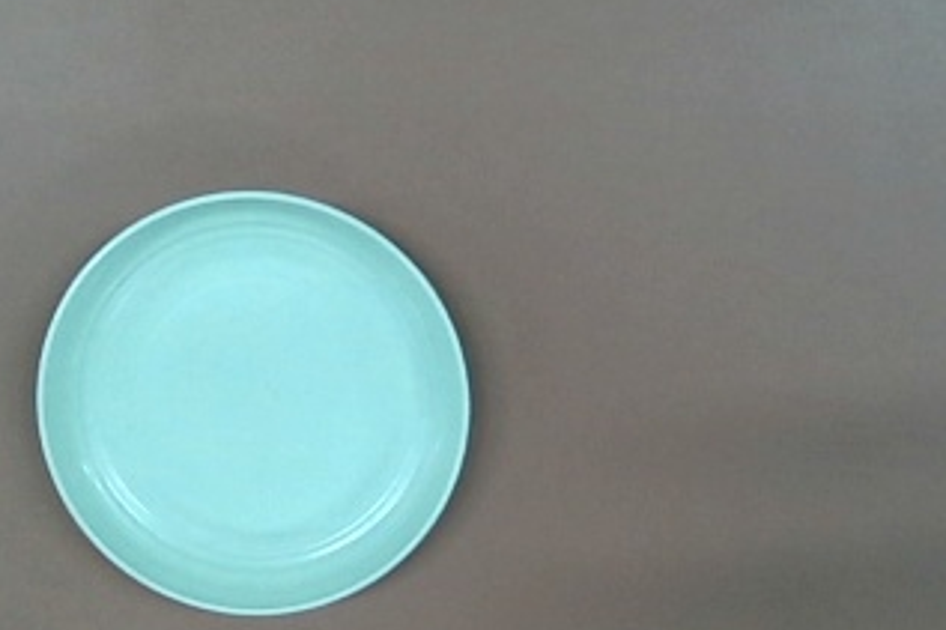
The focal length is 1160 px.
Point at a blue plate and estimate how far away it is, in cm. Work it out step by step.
Position in the image: (252, 380)
Edge pixels: (37, 403), (467, 403)
Apparent size = 467 - 37 = 430 px
Actual size ~ 19.9 cm
Depth = focal length * actual size / apparent size = 1160 * 19.9 / 430 = 53.7 cm
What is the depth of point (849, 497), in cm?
56.9
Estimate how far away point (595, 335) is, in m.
0.55
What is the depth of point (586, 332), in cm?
55.1
